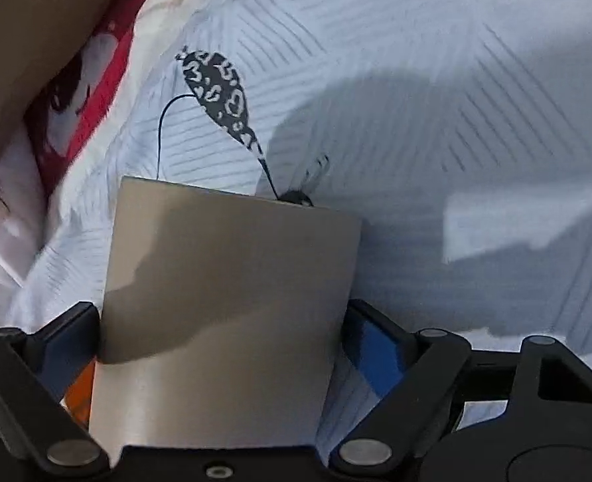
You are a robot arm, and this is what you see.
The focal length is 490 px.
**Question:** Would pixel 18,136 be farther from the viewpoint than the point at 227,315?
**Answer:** yes

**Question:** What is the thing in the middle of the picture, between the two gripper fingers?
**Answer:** It is a plain, flat-sided rectangular object that looks like a box or block.

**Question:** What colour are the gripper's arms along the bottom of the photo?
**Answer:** The gripper's arms are black.

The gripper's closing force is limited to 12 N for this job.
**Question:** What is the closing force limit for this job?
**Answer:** 12 N

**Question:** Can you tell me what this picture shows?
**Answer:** A black gripper with blue finger pads is around a plain beige-grey rectangular object, above a pale fabric with printed lines and a dark leaf-like design.

